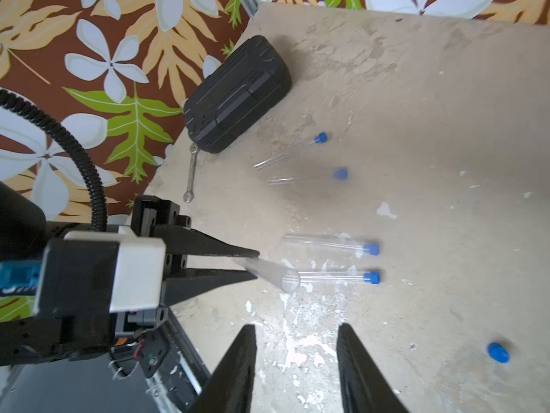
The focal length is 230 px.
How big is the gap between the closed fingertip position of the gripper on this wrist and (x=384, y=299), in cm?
26.5

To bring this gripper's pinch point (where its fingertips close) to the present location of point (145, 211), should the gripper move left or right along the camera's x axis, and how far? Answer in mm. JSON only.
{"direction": "left", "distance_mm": 114}

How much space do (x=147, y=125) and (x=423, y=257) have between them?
2.298 ft

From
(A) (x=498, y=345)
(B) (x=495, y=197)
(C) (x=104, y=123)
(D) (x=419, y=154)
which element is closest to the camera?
(A) (x=498, y=345)

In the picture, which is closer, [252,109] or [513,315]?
[513,315]

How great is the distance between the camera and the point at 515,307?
0.783 ft

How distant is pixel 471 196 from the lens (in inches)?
11.26

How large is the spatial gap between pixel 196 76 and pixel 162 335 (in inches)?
24.22

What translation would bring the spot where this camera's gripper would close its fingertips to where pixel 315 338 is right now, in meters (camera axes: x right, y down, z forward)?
(0.053, 0.132, 0.245)

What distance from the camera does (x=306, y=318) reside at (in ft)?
1.165

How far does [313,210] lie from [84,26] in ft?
1.874

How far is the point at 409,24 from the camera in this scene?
1.307ft

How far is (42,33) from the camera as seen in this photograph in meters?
0.466

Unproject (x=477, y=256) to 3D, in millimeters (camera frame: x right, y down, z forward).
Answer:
(253, 58, 267)

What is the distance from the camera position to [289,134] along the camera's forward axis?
468 millimetres

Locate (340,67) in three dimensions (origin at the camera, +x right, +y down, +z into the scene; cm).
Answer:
(13.2, -25.7, 44.9)

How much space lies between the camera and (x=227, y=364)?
0.073 metres

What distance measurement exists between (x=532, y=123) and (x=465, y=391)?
321mm

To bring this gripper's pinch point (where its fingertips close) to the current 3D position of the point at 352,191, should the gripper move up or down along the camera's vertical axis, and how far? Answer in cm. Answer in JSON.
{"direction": "up", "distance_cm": 7.3}

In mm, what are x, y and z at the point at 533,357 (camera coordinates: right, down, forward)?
(275, 149, 222)

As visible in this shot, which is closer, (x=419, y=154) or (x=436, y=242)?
(x=436, y=242)

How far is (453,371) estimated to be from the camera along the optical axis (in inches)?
9.93

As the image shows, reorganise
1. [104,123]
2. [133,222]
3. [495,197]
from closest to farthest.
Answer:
[133,222], [495,197], [104,123]

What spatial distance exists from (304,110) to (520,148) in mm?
340

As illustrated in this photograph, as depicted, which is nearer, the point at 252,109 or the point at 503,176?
the point at 503,176

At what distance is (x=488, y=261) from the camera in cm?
26.1

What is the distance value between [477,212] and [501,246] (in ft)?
0.147
